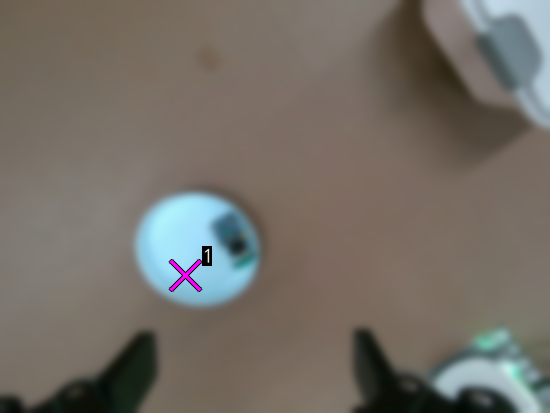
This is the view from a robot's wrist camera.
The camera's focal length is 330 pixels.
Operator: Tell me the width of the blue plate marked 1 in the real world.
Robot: 185 millimetres.
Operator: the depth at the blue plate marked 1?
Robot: 532 millimetres.
